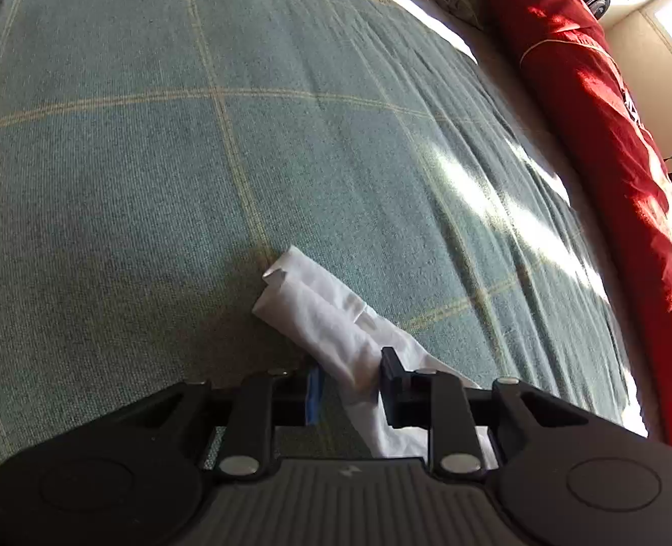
So how far away from us is the point at (253, 27) in this picture? -> The point at (253, 27) appears at a camera distance of 23.5 centimetres.
How far away from the viewer does the point at (467, 104) sit? -> The distance from the camera to the point at (467, 104) comes out to 37.2 centimetres.
I want to know how far the point at (50, 310) is from the camera. -> The photo places the point at (50, 310) at a depth of 11.9 centimetres.
How far away from the viewer does the point at (330, 270) sit? -> Along the camera's viewing axis, the point at (330, 270) is 19.6 centimetres out.
Depth reading at the point at (293, 36)? -> Seen from the camera, the point at (293, 36) lies at a depth of 25.4 centimetres.
What is the depth value of the point at (363, 364)? -> The point at (363, 364) is at a depth of 15.4 centimetres.
How far away does the point at (82, 329) sit from the point where this was shot? -> Along the camera's viewing axis, the point at (82, 329) is 12.4 centimetres out.
